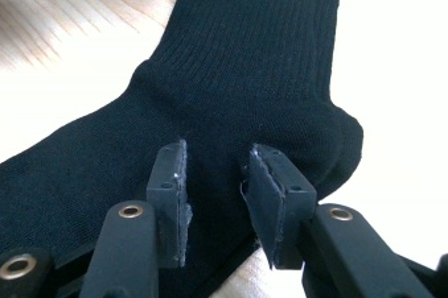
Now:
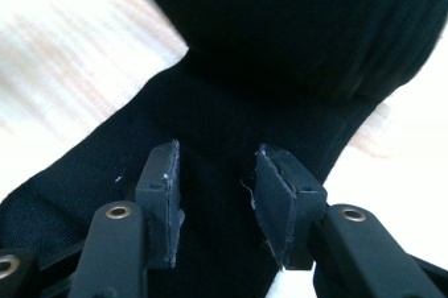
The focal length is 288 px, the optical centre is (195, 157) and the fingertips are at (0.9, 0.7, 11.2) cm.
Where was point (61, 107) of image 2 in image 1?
[11, 69]
